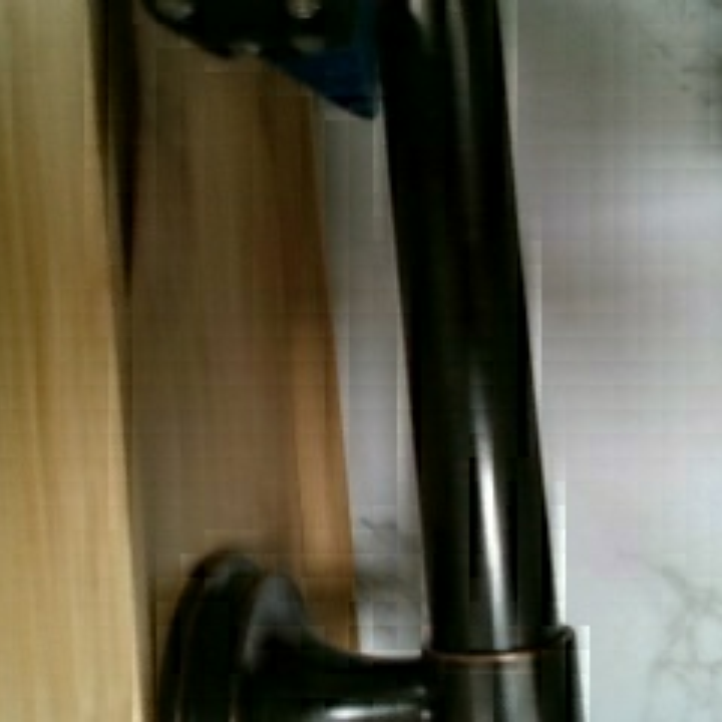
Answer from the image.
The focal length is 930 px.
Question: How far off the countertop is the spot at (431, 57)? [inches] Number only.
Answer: 3.6

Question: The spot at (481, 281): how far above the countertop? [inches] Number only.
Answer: 3.5

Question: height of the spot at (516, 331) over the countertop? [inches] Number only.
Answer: 3.4

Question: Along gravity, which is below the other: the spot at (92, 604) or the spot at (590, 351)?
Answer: spot at (590, 351)

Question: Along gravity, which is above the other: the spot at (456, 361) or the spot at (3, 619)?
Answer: spot at (3, 619)

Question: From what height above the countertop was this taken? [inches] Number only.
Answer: 9.4

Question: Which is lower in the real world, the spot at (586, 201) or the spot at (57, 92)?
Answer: spot at (586, 201)

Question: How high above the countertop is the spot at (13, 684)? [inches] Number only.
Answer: 5.2

